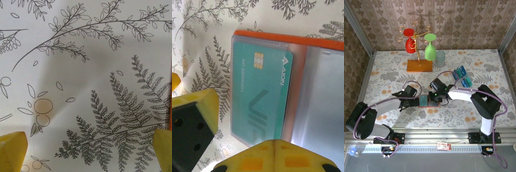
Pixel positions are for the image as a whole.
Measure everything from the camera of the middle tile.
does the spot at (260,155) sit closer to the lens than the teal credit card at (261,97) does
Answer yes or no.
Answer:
Yes.
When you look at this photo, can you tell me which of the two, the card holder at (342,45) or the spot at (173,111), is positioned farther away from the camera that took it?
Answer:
The spot at (173,111) is further away.
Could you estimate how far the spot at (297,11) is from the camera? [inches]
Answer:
Approximately 3.8 inches.
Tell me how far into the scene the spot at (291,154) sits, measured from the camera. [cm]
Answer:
Looks like 7.0 centimetres.
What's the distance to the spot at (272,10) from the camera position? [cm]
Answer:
Maybe 10.7 centimetres.
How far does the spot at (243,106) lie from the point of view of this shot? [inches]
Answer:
Roughly 5.1 inches from the viewpoint.
